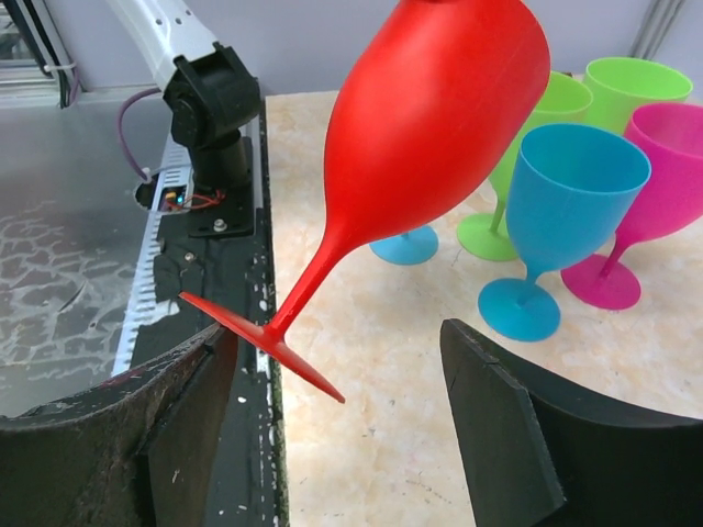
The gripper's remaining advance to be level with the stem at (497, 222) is 9.7 inches.
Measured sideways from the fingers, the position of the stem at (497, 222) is 6.2 inches to the right.
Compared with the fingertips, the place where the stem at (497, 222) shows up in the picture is higher.
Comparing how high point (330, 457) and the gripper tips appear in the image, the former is lower.
